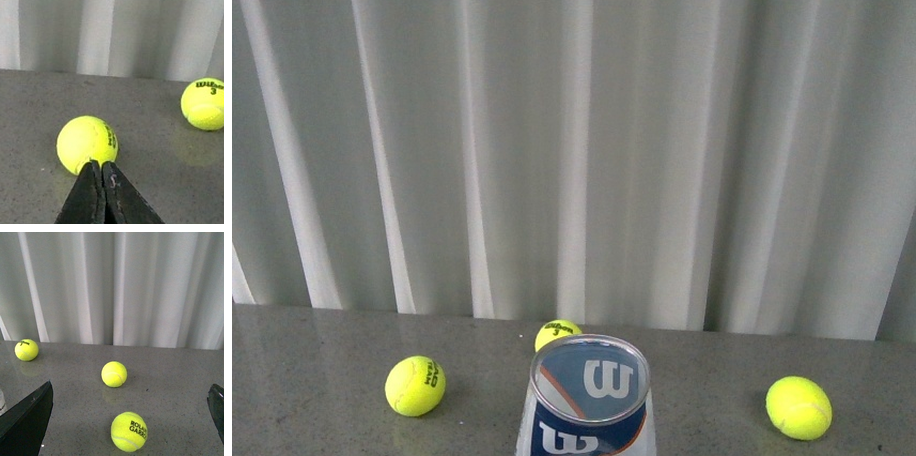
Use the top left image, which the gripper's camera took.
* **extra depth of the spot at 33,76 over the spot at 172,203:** 0.184 m
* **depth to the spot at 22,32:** 0.630 m
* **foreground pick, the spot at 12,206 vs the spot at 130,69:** The spot at 12,206
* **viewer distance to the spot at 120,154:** 0.543 m
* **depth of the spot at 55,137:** 0.552 m
